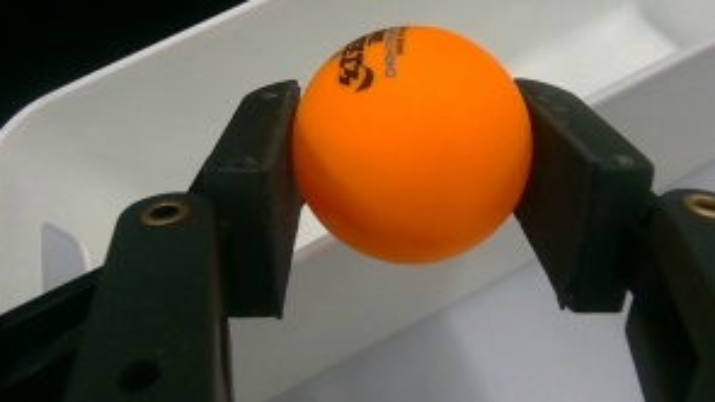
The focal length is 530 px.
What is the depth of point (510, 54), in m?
0.250
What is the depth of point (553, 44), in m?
0.256
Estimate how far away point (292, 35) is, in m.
0.193
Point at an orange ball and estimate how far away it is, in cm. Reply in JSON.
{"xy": [413, 134], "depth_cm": 8.2}
